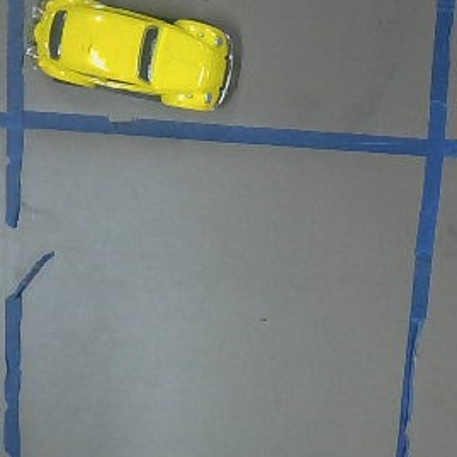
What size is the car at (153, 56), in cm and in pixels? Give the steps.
Actual span ~ 11.1 cm
Endpoints: (32, 31), (231, 73)
Apparent span = sqrt((231 - 32)**2 + (73 - 31)**2) = 203 px
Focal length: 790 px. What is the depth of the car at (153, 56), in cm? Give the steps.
Distance from the camera = focal length * actual span / apparent span = 790 * 11.1 / 203 = 43.2 cm
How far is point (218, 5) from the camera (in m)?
0.45
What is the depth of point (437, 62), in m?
0.45
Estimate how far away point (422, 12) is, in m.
0.45
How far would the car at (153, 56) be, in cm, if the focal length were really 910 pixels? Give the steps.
Distance from the camera = focal length * actual span / apparent span = 910 * 11.1 / 203 = 49.8 cm
